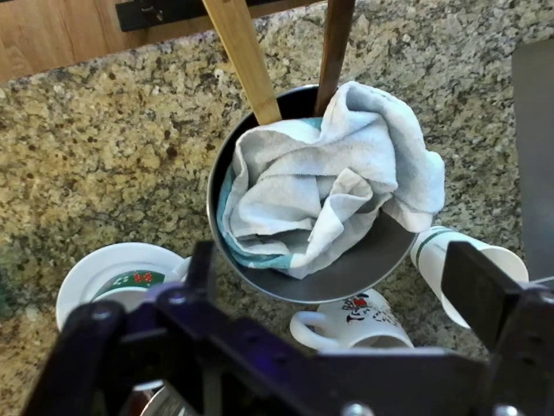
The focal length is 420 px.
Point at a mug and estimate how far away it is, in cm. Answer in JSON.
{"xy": [358, 318], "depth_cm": 46.4}
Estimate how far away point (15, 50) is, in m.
1.208
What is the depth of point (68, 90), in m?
0.459
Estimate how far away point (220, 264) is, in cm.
51.3
